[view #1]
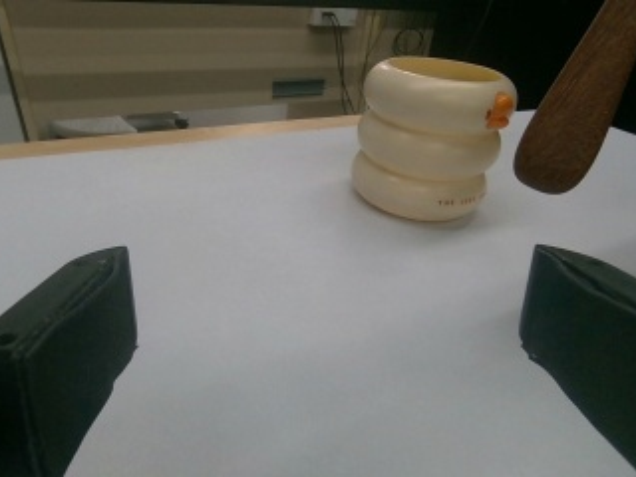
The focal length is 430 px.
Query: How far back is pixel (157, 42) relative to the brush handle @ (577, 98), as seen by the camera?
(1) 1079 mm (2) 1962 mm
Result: (1)
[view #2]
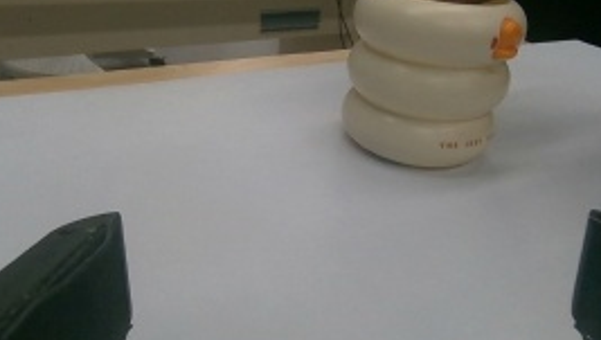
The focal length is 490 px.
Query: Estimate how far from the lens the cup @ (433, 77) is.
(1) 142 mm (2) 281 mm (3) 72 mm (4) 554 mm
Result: (2)
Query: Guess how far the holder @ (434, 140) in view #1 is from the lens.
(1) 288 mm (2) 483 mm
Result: (1)
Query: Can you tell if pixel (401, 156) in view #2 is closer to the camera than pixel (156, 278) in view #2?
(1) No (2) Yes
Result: (1)
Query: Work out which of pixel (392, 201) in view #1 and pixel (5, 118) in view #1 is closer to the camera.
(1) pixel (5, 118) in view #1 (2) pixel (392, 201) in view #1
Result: (2)
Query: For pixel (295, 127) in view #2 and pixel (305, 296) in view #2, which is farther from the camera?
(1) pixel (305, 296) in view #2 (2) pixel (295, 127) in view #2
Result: (2)
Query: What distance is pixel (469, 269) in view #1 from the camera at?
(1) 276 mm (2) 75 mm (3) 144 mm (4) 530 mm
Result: (1)
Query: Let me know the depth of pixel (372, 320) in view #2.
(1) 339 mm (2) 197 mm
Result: (2)
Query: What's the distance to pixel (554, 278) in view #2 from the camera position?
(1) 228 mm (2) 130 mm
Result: (1)
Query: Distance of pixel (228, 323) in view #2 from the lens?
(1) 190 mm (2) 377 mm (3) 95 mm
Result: (1)
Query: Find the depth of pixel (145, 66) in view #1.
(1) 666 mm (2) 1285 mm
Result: (2)
